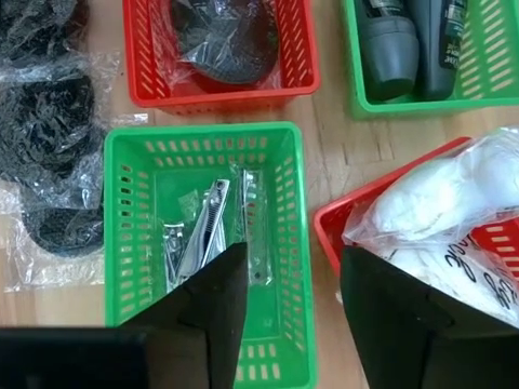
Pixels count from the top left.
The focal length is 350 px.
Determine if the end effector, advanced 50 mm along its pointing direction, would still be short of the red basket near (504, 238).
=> yes
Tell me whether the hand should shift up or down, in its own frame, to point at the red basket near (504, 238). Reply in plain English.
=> You'd move down.
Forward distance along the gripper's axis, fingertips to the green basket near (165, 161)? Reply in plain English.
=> Roughly 136 mm.
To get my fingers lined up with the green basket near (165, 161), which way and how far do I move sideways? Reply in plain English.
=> 75 mm left.
